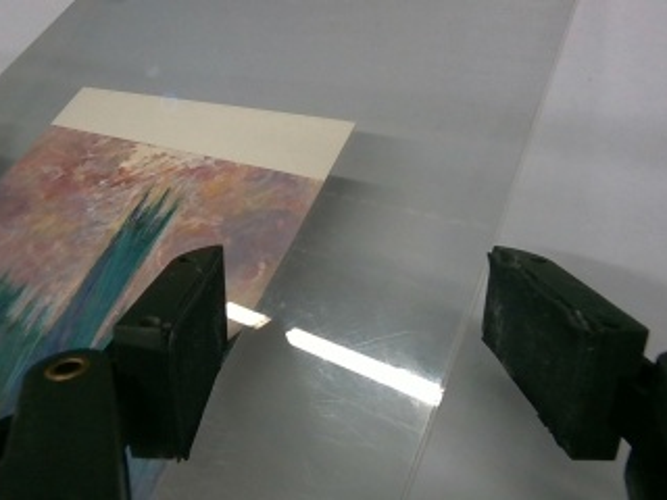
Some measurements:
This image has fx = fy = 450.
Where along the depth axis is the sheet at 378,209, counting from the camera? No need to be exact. The camera depth at the sheet at 378,209 is 15 cm.
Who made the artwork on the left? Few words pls Can't tell from the photo.
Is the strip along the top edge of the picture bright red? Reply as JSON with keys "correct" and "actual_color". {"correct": false, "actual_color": "cream"}
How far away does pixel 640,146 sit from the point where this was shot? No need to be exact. Measured from the camera, pixel 640,146 is 13 cm away.
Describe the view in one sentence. Two dark gripper fingers are open over a clear, shiny sheet on a pale surface, with a colorful painted or printed picture on the left.
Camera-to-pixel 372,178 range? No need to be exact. The camera depth at pixel 372,178 is 15 cm.
